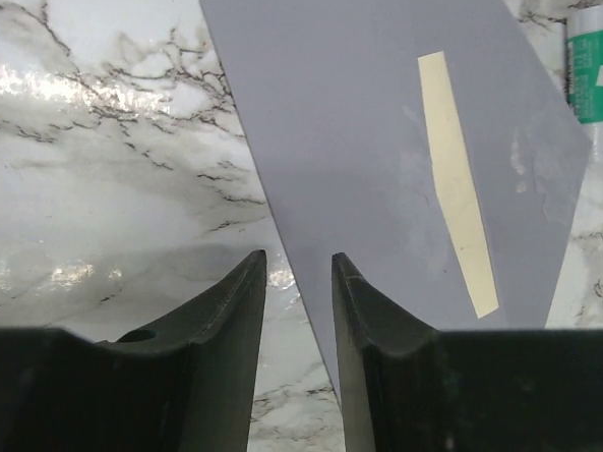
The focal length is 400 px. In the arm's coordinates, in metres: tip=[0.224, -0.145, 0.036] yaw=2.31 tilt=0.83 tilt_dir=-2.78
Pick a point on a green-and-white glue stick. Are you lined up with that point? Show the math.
Green-and-white glue stick: at (589, 24)
Where the gripper would land, going straight down: (275, 248)
Error right in the image ≈ 0.168 m
Error up in the image ≈ 0.110 m
Image right, in the arm's axes = (cos(yaw), sin(yaw)) = (cos(2.31), sin(2.31)) = (-0.674, 0.739)
Image up, in the arm's axes = (-sin(yaw), cos(yaw)) = (-0.739, -0.674)
Move = error right · image right + error up · image up = 0.168 · (-0.674, 0.739) + 0.110 · (-0.739, -0.674) = (-0.195, 0.050) m
Target = tip + move = (0.224, -0.145) + (-0.195, 0.050) = (0.029, -0.095) m
Length of the move = √((-0.195)² + 0.050²) = 0.201 m
Lined up (within 0.02 m)? 0.201 ≥ 0.02, so no
